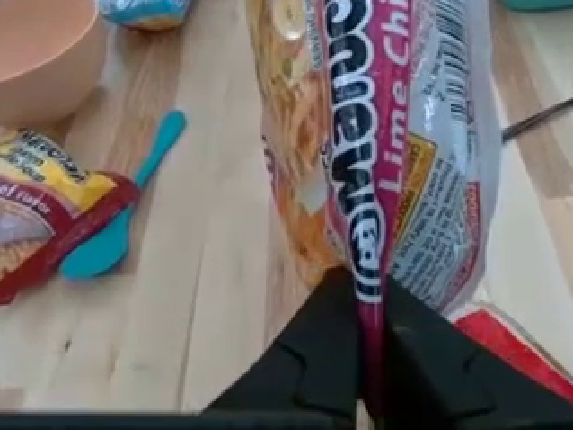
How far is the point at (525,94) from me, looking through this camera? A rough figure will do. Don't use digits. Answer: forty-three centimetres
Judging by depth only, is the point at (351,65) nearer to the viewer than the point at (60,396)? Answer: yes
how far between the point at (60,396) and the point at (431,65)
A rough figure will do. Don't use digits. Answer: thirty centimetres
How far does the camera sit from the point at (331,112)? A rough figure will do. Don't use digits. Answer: ten centimetres
